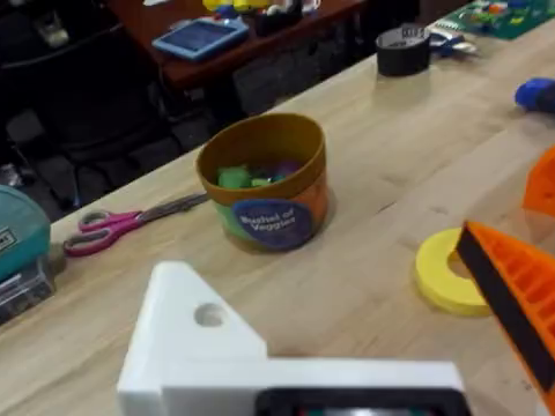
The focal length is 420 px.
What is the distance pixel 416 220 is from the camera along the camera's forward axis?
45.0 cm

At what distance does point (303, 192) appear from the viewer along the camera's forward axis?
0.41 meters

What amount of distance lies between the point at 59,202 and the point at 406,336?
238.8cm

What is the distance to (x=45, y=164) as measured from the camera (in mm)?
2730

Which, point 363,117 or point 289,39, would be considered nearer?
point 363,117

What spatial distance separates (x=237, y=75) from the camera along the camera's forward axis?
315.7cm

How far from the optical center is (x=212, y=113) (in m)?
1.43

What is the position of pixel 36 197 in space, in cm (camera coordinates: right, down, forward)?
(-143.6, -6.5, 246.1)

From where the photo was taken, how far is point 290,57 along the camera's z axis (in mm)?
3195

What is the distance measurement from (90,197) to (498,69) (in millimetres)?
2113

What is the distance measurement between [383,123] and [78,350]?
478mm

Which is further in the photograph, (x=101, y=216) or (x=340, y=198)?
(x=101, y=216)

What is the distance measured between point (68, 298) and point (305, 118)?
1.104 feet

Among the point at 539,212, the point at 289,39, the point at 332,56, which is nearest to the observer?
the point at 539,212

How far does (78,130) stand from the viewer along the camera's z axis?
1.73 meters

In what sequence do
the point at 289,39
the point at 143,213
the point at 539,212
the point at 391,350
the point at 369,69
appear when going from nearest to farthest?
the point at 391,350 → the point at 539,212 → the point at 143,213 → the point at 369,69 → the point at 289,39

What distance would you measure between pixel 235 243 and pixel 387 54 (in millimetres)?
413

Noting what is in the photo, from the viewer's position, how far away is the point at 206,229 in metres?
0.51

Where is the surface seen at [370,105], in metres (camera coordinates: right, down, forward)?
(0.141, -0.156, 0.648)

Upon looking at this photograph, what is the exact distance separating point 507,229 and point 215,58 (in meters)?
1.06

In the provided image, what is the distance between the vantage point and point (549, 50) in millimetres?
649

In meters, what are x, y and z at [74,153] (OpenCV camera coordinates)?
(-0.857, -0.232, 1.752)

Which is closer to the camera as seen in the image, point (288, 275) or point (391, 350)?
point (391, 350)
